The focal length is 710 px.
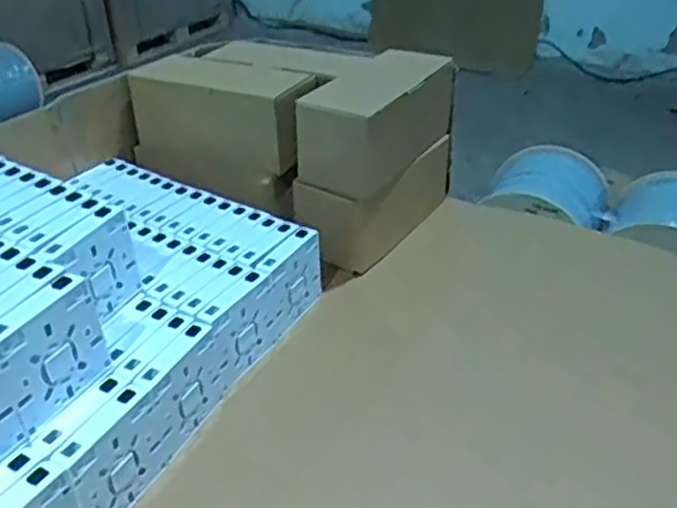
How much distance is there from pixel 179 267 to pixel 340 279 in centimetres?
20.1

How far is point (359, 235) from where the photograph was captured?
2.604 ft

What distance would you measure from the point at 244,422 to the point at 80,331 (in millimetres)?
210

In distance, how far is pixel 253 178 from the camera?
830 millimetres

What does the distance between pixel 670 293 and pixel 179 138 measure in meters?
0.638

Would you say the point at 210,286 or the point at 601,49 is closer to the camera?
the point at 210,286

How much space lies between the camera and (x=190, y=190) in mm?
807

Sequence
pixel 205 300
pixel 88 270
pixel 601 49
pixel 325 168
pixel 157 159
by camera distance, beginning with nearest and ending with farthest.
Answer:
pixel 88 270, pixel 205 300, pixel 325 168, pixel 157 159, pixel 601 49

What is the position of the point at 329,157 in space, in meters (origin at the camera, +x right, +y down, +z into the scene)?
(-0.010, -0.104, 0.758)

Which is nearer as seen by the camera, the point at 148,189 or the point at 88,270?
the point at 88,270

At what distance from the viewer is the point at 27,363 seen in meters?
0.489

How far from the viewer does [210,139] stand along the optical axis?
32.79 inches

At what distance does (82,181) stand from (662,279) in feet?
2.360

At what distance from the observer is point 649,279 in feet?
2.934

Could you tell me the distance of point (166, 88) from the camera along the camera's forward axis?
2.722ft

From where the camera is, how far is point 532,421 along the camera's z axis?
785mm

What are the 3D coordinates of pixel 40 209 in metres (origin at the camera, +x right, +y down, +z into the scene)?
(-0.258, -0.039, 0.610)

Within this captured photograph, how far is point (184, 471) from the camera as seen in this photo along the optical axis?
1.961 ft

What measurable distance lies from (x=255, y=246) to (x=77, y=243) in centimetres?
19.2

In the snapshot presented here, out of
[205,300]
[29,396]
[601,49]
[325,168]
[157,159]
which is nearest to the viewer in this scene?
[29,396]

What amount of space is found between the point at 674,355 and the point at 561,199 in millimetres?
958

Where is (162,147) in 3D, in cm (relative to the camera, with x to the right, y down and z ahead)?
(-21.9, -13.2, 87.4)

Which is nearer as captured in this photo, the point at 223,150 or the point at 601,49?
the point at 223,150
